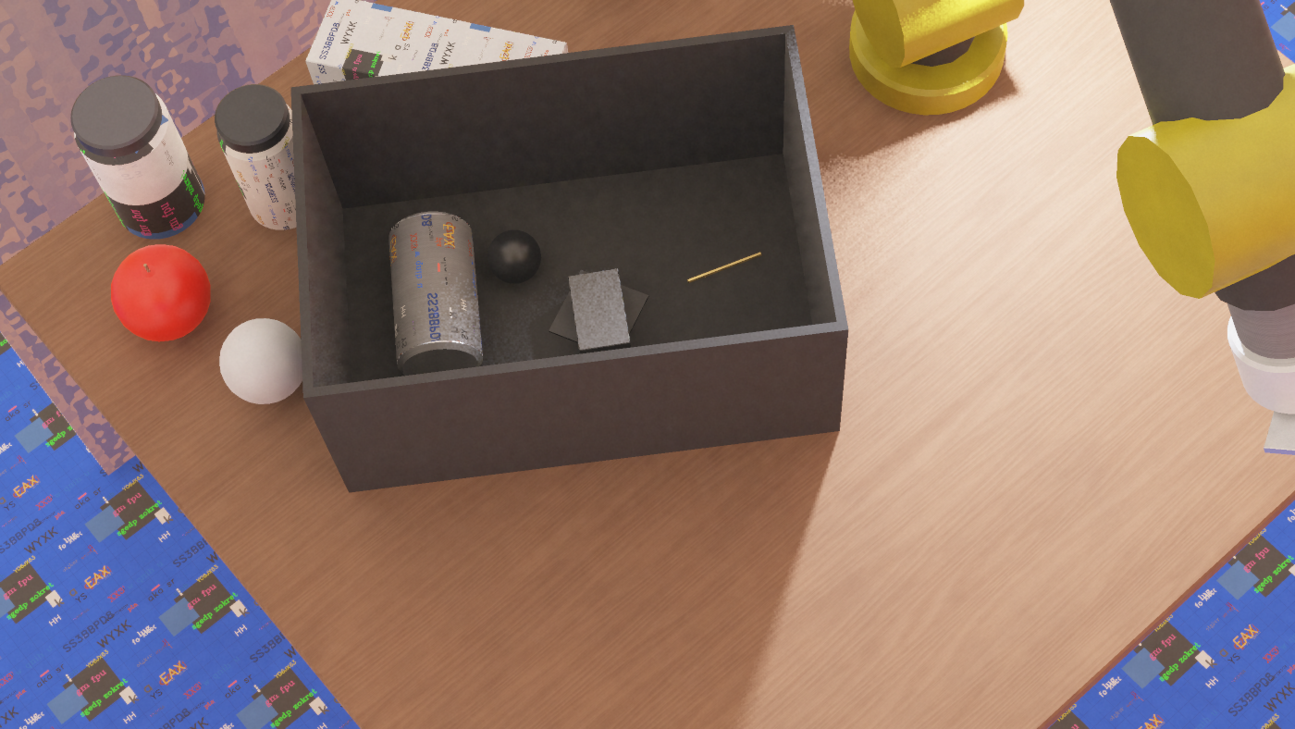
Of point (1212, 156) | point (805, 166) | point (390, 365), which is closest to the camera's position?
point (1212, 156)

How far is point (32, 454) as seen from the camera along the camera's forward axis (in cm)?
253.2

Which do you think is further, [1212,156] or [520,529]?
[520,529]

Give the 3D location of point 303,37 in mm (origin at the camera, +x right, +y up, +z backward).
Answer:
(-375, 357, -2163)

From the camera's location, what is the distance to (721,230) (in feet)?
5.27

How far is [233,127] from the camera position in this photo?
152.0cm

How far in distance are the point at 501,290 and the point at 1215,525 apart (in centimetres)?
58.0

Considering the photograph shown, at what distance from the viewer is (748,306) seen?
157.4 cm

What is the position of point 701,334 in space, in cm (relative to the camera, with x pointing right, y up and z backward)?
(4.3, 2.4, -156.5)

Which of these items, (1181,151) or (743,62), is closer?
(1181,151)

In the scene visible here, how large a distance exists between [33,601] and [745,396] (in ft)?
4.33

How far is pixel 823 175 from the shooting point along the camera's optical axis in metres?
1.63

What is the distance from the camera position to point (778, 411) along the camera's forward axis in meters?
1.48

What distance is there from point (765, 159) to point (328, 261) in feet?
1.22

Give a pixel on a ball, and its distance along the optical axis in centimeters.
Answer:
[262,361], 150.7 centimeters

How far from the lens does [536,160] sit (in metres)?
1.60

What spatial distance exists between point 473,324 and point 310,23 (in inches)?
29.61

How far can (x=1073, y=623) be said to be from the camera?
1.45 metres
